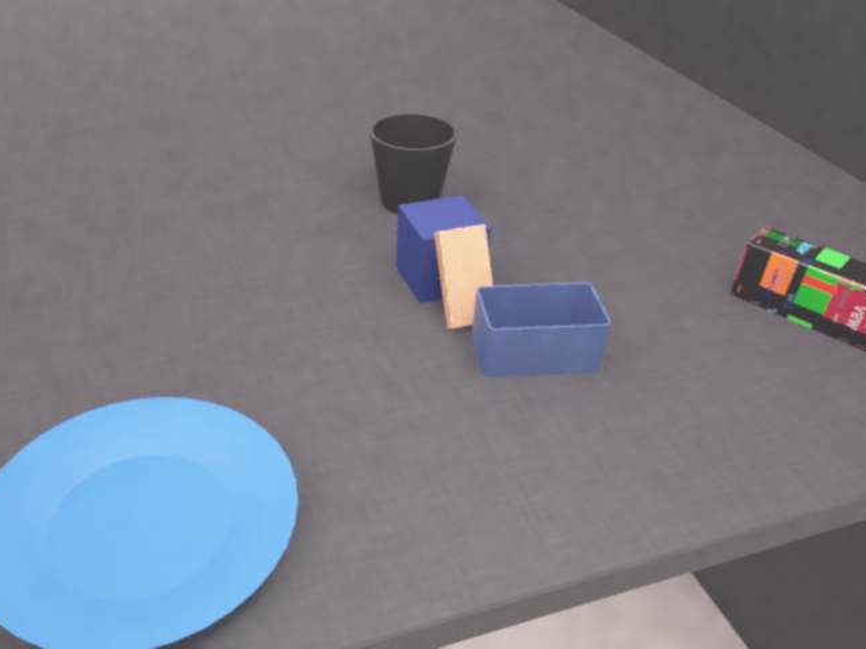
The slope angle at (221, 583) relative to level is 18°.
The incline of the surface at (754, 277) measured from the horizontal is 90°.
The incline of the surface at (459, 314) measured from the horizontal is 60°.
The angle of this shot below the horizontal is 38°.
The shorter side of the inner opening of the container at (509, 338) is 5 centimetres.
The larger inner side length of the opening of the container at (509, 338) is 9 centimetres.
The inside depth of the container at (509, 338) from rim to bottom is 5 centimetres.
